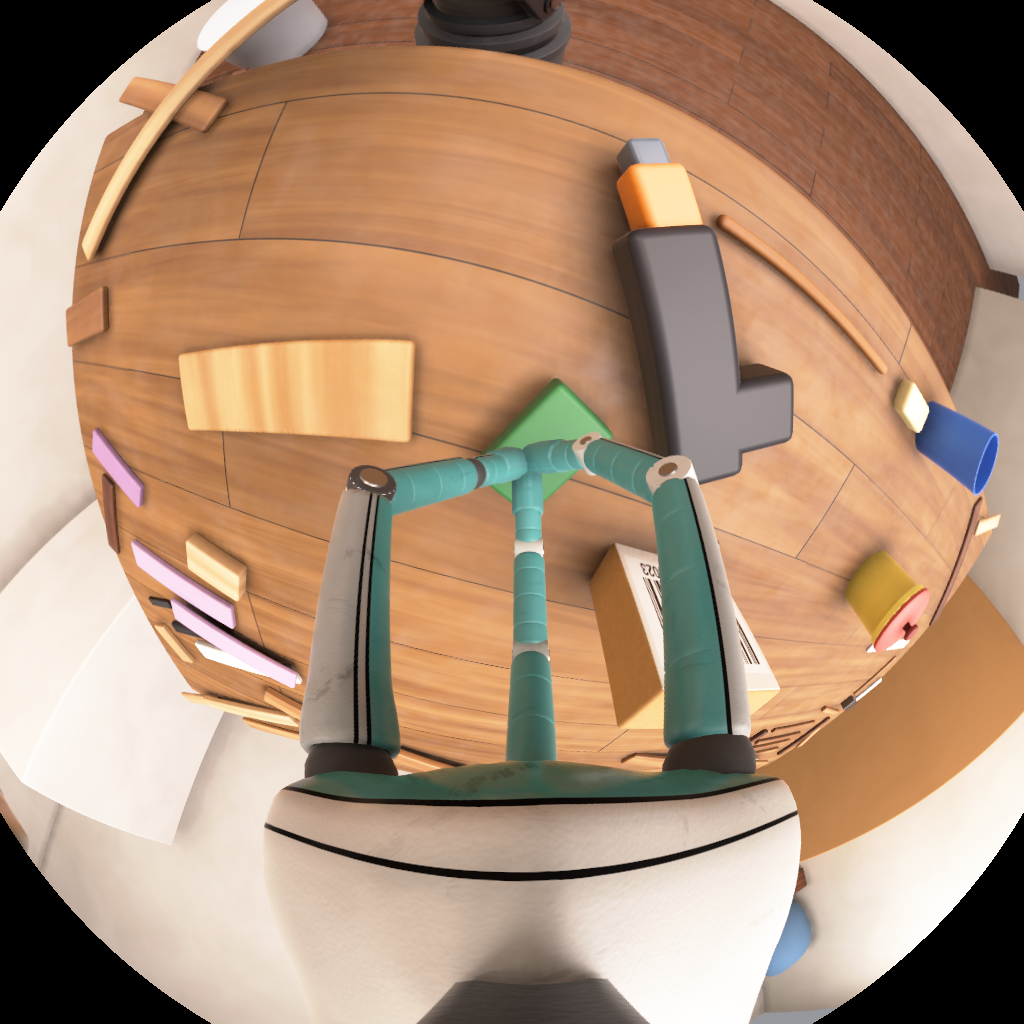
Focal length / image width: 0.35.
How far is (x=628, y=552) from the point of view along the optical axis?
27.6 centimetres

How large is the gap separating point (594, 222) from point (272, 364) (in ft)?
0.761

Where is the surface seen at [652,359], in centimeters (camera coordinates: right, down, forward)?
(7.8, -8.5, 17.6)

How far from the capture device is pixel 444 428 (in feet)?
0.775

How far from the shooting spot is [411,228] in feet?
0.540

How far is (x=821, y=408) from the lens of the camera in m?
0.214

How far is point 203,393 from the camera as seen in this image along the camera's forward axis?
203 mm

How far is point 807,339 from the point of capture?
18.6cm

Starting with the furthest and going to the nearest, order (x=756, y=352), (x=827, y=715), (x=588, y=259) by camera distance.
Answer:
(x=827, y=715) → (x=756, y=352) → (x=588, y=259)

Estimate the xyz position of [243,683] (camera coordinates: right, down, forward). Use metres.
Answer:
(-0.487, 0.311, 0.468)

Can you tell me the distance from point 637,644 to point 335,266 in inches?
12.25

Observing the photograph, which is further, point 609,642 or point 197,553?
point 197,553

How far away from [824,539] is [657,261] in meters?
0.343

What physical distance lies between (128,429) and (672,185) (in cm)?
51.9

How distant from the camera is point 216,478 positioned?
0.255 m

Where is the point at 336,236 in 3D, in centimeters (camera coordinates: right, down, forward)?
(-11.3, -17.8, 16.3)

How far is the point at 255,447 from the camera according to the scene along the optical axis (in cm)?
24.0

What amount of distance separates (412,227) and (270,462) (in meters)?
0.210

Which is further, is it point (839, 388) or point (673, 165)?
point (839, 388)

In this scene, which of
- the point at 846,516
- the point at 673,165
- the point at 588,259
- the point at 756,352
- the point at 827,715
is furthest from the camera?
the point at 827,715

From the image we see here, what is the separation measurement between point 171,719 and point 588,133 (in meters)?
1.729

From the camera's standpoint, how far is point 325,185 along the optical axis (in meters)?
0.141

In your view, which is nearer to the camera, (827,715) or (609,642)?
(609,642)
